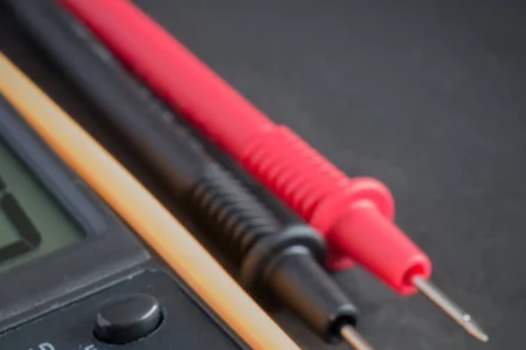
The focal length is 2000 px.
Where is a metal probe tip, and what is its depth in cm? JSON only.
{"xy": [450, 309], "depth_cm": 28.2}
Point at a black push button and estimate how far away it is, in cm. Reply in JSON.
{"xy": [128, 318], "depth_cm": 26.8}
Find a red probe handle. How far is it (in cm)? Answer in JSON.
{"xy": [239, 124], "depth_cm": 31.1}
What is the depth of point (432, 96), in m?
0.330
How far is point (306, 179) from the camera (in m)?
0.297
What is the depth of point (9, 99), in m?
0.304
